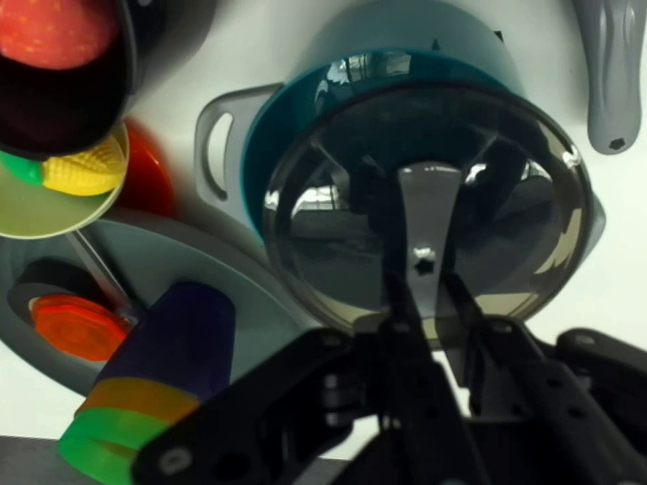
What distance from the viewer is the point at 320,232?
175 millimetres

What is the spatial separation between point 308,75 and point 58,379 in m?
0.365

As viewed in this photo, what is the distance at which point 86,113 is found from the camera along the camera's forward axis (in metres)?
0.203

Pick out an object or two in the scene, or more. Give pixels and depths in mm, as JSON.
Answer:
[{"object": "lid", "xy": [376, 209], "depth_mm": 168}]

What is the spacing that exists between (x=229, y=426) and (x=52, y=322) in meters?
0.294

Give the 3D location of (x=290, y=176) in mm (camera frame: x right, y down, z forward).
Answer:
(-11, -22, 162)

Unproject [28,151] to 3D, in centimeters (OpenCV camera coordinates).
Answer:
(-11.3, -3.5, 19.1)

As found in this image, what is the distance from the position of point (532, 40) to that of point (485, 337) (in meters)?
0.150

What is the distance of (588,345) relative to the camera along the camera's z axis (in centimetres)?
11.6

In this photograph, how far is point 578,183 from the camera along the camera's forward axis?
6.26 inches

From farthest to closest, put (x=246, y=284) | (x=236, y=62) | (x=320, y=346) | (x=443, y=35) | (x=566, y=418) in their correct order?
(x=246, y=284), (x=236, y=62), (x=443, y=35), (x=320, y=346), (x=566, y=418)

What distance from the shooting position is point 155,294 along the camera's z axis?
339 mm

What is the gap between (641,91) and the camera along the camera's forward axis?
0.716ft

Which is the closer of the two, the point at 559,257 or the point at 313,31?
the point at 559,257

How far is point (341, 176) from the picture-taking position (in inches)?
6.37

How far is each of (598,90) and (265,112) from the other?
0.140 m

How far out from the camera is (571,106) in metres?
0.228

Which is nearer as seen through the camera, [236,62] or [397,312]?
[397,312]
